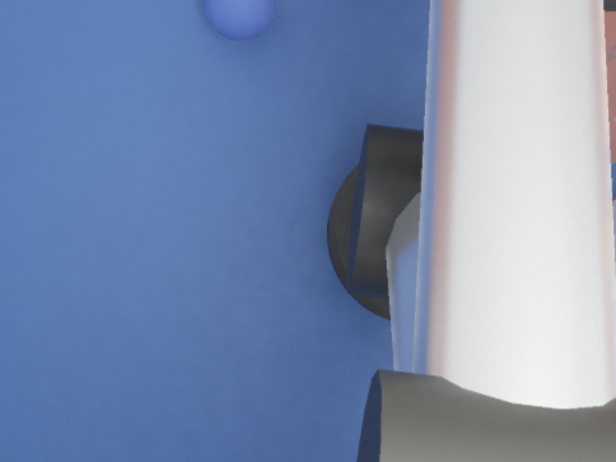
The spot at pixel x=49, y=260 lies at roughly 25.2 inches from the camera.
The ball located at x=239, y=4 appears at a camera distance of 24.1 inches.
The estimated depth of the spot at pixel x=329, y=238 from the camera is 24.2 inches.
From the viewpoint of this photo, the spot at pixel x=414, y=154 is 19.0 inches away.
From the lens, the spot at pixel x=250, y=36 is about 24.7 inches away.
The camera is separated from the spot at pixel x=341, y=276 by 24.1 inches.
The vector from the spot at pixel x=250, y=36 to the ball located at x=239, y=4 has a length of 0.9 inches.
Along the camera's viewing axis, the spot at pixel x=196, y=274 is 25.3 inches out.
